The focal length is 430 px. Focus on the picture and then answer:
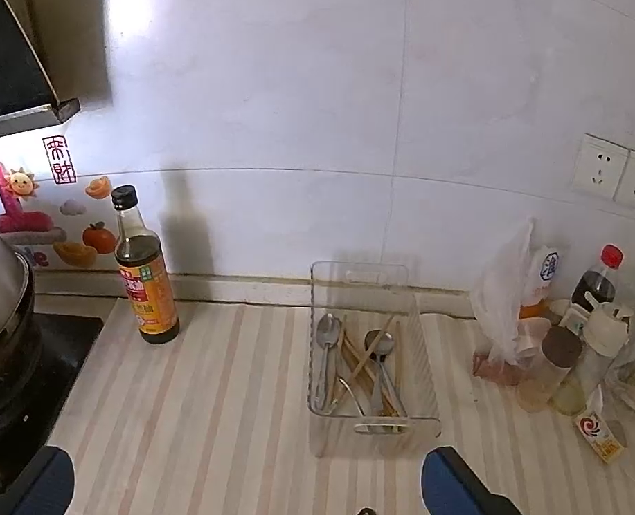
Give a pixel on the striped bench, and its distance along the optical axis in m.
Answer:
(185, 408), 0.500 m

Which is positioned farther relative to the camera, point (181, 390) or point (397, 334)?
point (397, 334)

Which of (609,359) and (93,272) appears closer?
(609,359)

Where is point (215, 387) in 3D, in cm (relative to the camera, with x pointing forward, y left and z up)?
(53.3, 13.4, -17.1)

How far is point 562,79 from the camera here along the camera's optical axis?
1.449ft

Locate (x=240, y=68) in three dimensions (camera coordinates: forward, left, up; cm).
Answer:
(46.1, 8.1, 22.4)

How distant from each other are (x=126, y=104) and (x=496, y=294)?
541 millimetres

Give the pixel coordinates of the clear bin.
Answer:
(424,408)

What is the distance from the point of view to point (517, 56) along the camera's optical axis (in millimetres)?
433

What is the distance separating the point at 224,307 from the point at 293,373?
0.167 m

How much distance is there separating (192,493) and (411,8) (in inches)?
23.65

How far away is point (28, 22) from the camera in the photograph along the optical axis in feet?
1.247

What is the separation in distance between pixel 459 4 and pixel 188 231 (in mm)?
478

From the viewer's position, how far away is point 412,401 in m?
0.534

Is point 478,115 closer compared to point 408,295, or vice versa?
point 478,115

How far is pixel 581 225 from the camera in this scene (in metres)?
0.563

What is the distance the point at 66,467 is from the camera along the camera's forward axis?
0.286 ft

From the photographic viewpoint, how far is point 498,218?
1.876ft

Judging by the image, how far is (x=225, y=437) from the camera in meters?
0.474
